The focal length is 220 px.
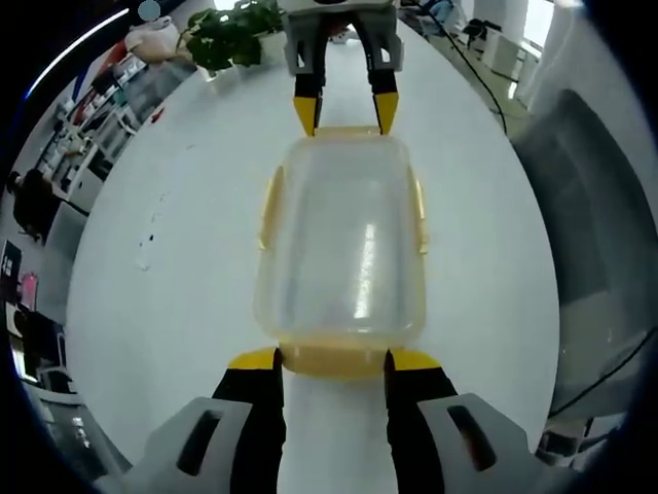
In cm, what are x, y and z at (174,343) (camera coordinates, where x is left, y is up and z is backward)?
(20.4, -12.0, -20.3)

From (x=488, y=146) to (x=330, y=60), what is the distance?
1.499 feet

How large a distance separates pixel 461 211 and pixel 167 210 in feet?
1.426

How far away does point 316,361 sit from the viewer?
4.45 inches

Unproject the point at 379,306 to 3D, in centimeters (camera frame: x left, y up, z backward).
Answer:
(-3.6, -4.6, -16.6)

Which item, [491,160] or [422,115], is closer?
[491,160]

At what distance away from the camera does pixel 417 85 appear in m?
0.326

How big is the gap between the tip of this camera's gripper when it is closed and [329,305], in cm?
4.7

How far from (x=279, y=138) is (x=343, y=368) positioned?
12.51 inches

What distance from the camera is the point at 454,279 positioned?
0.630ft

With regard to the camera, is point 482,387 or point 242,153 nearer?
point 482,387

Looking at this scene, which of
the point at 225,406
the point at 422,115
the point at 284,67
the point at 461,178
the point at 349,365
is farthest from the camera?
the point at 284,67

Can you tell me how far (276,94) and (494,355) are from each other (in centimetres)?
56.1

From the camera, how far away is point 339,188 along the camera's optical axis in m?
0.201

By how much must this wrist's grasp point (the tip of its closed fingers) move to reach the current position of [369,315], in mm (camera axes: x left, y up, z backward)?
(-30, -2, -40)

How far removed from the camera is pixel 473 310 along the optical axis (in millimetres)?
177

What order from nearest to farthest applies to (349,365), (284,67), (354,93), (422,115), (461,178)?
(349,365)
(461,178)
(422,115)
(354,93)
(284,67)

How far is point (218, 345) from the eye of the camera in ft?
0.648

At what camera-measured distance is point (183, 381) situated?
0.183 m

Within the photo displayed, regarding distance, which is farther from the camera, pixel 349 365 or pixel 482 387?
pixel 482 387

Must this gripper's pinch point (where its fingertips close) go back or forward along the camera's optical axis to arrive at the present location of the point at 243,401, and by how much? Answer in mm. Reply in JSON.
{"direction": "back", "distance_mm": 66}

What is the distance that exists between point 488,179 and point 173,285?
446mm

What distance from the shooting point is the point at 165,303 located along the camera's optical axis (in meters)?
0.225

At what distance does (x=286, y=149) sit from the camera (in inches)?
11.32

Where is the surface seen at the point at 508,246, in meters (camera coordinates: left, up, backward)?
(-0.201, 0.002, -0.193)

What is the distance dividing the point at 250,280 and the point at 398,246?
15.4 cm

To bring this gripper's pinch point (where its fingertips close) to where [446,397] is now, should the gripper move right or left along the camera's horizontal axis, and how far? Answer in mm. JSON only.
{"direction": "right", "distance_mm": 41}
